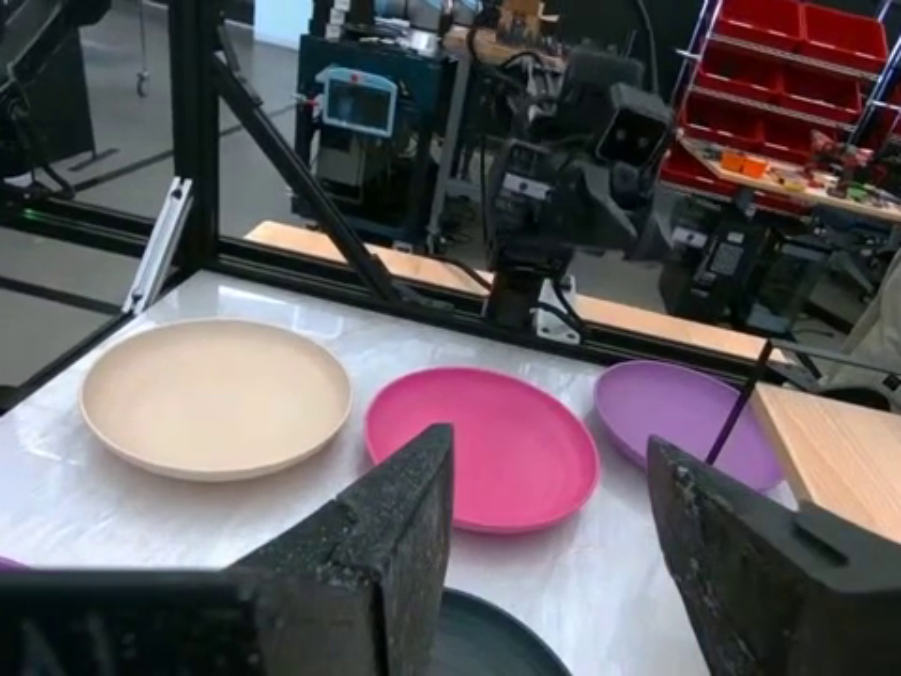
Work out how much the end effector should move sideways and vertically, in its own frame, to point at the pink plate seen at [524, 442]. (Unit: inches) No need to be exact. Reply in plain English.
The alignment correction needed for the pink plate seen at [524, 442] in the gripper frame is 1 in right and 8 in down.
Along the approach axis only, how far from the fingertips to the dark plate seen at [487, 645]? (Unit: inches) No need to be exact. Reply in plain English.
The fingertips would draw even with the dark plate seen at [487, 645] after a forward move of 6 in.
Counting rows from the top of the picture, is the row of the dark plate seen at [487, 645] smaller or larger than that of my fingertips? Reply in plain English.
The row number is larger for the dark plate seen at [487, 645].
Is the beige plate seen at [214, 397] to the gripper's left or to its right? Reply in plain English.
Measured against the claw, the beige plate seen at [214, 397] lies left.
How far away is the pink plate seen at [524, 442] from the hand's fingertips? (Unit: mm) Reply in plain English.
Right now, the pink plate seen at [524, 442] is 418 mm from the gripper tips.
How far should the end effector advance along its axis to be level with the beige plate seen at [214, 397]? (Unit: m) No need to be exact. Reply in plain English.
Counting only the direction the gripper points, the beige plate seen at [214, 397] is ahead of the jaw tips by 0.35 m.
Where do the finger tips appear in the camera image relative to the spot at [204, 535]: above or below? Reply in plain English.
In the camera image, the finger tips are above the spot at [204, 535].
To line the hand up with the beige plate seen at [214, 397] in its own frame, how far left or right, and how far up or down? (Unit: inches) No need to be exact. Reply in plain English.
To line the gripper up with the beige plate seen at [214, 397] in its own frame, it should move 9 in left and 6 in down.
